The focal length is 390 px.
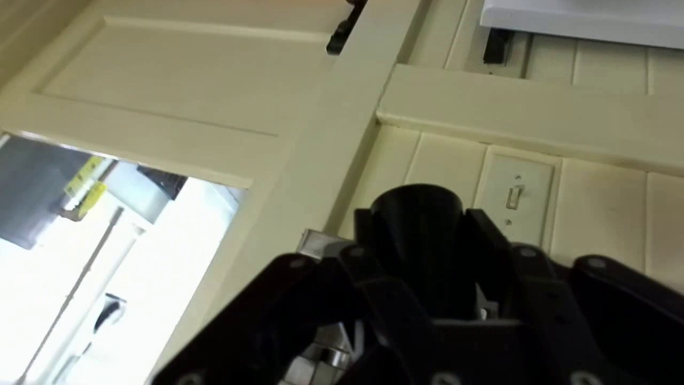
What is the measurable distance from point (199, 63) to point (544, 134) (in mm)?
721

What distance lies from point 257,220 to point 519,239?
0.282m

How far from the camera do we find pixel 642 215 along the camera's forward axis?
1.317 ft

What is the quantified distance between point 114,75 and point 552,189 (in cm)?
92.5

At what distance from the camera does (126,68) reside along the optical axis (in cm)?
90.4

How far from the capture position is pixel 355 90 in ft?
1.765

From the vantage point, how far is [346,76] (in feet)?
1.832

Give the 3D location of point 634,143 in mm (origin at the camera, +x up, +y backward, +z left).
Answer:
(56, -429, -316)

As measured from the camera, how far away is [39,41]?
965 millimetres

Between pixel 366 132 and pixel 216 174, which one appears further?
pixel 216 174

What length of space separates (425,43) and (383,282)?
564mm

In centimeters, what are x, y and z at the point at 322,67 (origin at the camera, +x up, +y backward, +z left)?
(25.2, -77.9, 4.5)

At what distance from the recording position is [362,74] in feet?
1.816

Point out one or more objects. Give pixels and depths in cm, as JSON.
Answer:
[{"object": "smooth black cylinder", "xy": [419, 251], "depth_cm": 14.9}]

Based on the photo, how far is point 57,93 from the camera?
2.944 feet

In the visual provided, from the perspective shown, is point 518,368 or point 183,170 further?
point 183,170

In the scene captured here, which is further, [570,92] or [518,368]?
[570,92]

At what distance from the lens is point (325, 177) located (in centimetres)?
46.1
